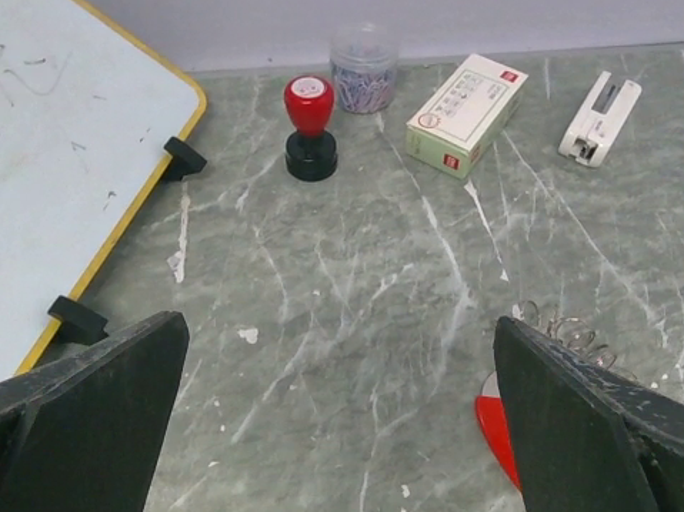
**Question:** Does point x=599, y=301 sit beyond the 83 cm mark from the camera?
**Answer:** no

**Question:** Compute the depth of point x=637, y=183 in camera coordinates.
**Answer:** 44.6 cm

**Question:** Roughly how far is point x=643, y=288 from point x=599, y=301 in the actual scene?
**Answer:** 3.7 cm

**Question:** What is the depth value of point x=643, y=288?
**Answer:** 38.6 cm

